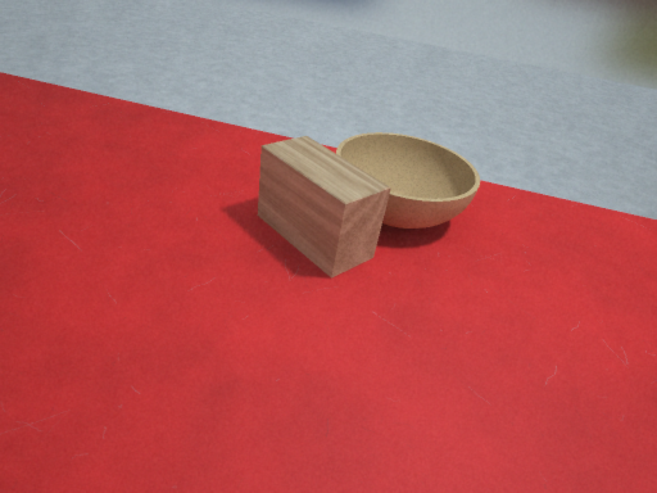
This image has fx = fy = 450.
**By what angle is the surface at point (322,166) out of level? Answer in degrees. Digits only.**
0

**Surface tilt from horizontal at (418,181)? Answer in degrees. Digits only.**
42

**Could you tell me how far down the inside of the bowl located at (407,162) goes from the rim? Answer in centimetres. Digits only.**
3.8

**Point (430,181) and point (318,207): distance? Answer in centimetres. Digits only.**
14.1

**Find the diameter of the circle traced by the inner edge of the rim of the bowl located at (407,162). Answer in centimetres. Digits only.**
9.9

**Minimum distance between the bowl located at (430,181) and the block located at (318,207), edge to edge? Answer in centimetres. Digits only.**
0.7

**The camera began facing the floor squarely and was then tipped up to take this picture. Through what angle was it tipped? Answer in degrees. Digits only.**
54

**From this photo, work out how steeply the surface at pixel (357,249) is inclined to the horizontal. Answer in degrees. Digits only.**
90

